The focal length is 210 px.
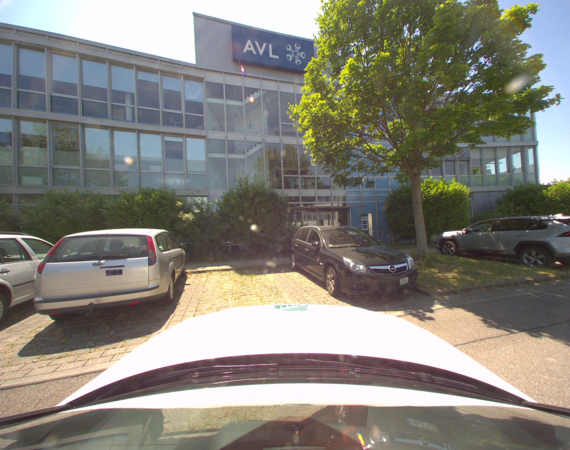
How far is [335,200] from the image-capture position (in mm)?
17321

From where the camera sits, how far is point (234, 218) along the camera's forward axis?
9331 mm

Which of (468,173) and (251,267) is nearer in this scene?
(251,267)

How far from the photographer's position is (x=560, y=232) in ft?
19.8

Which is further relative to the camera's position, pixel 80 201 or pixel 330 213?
pixel 330 213

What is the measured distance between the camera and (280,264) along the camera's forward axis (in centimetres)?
793

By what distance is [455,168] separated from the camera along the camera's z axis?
17.7 metres

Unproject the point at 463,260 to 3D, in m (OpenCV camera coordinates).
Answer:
(5.88, 1.23, 7.17)

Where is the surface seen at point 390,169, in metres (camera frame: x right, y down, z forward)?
(4.97, -2.61, 10.41)

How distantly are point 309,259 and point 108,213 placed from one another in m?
7.88

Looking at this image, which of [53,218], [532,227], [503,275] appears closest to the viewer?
[503,275]

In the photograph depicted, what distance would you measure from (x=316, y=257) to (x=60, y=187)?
1339cm

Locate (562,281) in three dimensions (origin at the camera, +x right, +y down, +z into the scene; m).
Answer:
(6.47, 1.35, 5.05)

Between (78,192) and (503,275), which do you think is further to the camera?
(78,192)

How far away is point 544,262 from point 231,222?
10.6 metres

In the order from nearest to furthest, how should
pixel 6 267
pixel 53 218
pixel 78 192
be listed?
pixel 6 267 → pixel 53 218 → pixel 78 192

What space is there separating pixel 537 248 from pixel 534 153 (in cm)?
1856

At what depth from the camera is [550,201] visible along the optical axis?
1326 centimetres

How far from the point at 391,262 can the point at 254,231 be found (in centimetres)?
742

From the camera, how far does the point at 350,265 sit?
4.03 m

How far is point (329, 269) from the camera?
456 cm

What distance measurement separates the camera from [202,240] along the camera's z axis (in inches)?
345

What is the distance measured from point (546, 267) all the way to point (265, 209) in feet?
30.5
